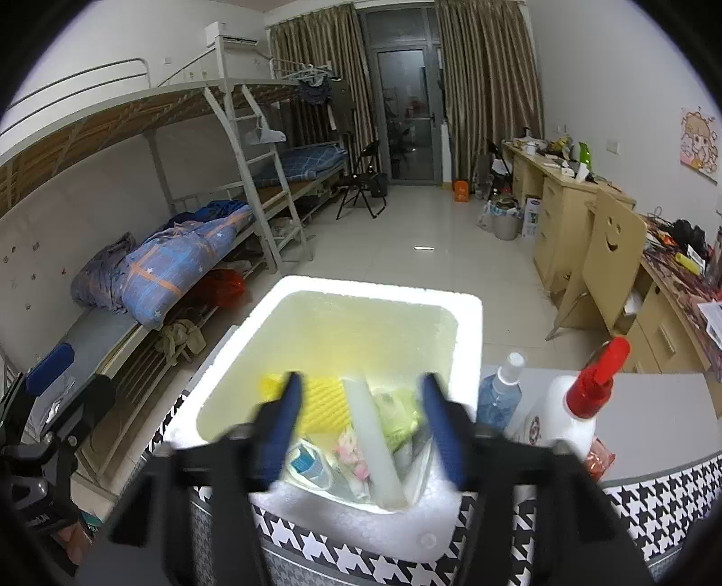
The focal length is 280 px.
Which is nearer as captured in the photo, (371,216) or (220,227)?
(220,227)

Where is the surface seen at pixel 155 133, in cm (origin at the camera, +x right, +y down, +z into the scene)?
(-175.1, -148.5, 150.3)

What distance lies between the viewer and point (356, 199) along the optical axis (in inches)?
118.49

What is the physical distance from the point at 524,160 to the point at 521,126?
3.856 ft

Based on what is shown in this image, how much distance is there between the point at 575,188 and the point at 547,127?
1.98 m

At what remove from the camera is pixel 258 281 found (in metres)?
1.98

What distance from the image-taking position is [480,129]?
99.15 inches

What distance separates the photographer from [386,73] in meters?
2.53

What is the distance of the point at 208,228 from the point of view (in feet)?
4.46

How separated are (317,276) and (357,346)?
1747mm

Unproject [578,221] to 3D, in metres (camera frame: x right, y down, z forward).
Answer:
(1.217, -0.483, 1.139)

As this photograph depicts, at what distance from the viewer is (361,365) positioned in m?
0.27

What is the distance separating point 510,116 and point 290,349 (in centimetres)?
355.4

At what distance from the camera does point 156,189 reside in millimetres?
1699

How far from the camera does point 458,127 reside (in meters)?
2.59

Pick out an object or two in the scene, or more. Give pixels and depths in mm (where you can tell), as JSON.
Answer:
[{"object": "red packet", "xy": [600, 460]}, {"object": "white foam tube", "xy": [375, 446]}, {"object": "houndstooth table", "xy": [654, 505]}, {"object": "white foam box", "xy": [469, 316], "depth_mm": 180}, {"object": "green packet", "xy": [400, 413]}, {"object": "yellow mesh sleeve", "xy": [325, 406]}]

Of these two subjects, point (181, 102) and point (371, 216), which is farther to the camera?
point (371, 216)

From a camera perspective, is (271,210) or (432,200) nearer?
(271,210)
